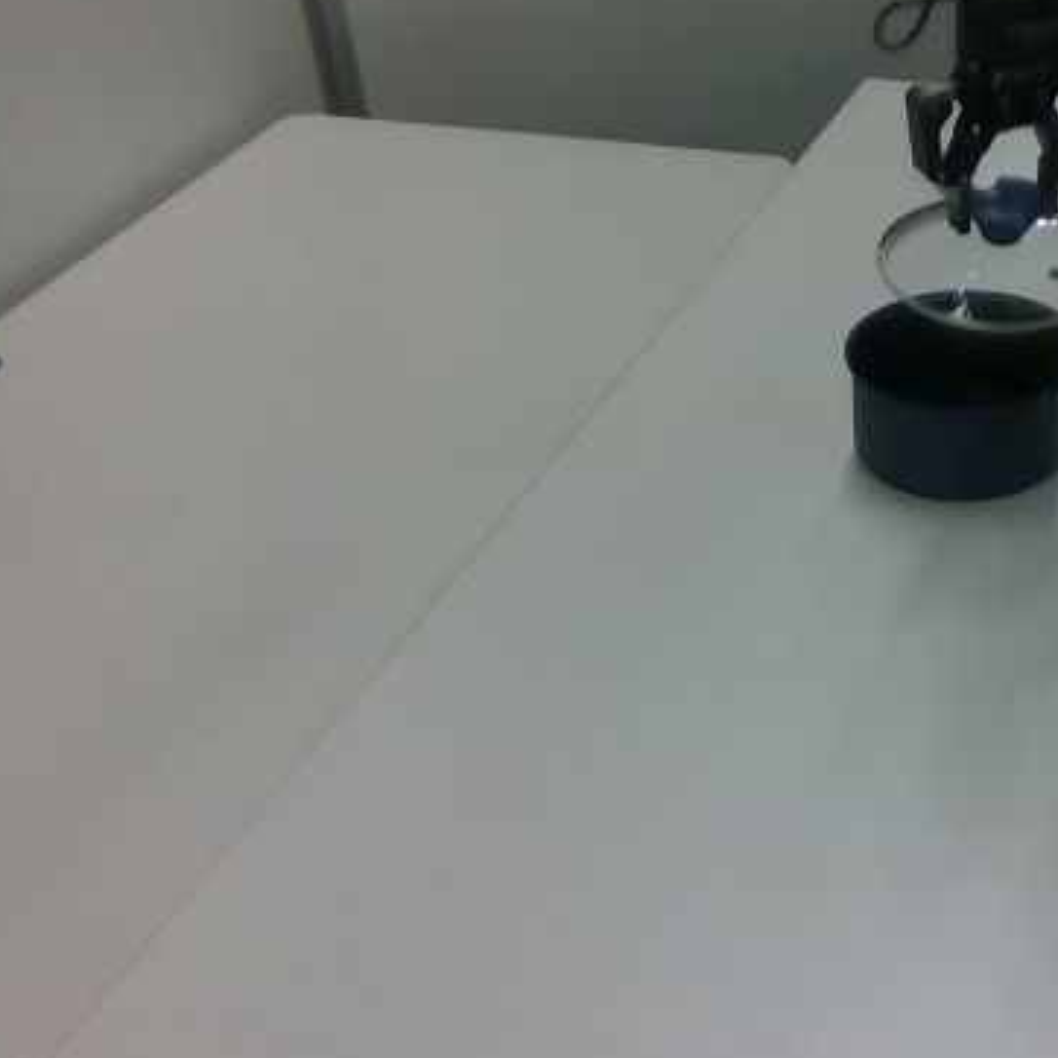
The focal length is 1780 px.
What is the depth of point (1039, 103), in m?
1.161
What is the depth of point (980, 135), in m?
1.162
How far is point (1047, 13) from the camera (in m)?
1.104
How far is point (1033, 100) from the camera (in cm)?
116.2
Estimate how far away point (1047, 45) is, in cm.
111.7
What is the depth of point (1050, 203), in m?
1.223
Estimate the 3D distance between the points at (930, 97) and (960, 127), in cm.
4.5
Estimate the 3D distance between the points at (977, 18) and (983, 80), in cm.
4.5
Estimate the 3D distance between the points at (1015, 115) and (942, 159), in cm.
5.6
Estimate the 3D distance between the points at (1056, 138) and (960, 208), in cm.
7.8
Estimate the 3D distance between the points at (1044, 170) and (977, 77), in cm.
10.4
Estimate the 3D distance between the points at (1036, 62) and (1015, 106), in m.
0.048
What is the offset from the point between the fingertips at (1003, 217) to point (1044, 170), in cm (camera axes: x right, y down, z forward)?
2.7, -3.0, -0.9
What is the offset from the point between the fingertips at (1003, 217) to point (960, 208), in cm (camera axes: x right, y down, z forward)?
-3.3, -0.1, -2.6
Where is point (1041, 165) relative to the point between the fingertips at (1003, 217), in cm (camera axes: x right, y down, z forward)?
2.5, -3.5, -0.7
